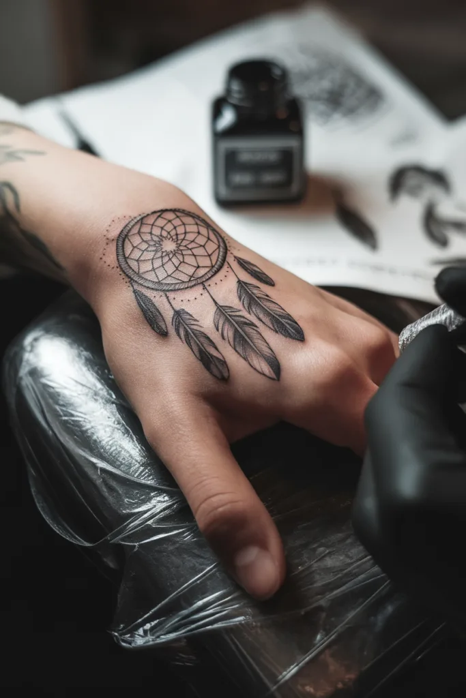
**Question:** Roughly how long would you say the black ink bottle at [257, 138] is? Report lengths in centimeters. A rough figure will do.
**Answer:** 7

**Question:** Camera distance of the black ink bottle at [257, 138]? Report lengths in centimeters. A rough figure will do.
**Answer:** 57

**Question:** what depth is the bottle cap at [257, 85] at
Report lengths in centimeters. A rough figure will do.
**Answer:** 55

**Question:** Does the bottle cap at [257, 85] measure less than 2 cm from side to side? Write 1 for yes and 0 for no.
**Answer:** 0

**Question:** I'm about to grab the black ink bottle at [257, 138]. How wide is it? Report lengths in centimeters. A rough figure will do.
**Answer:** 5

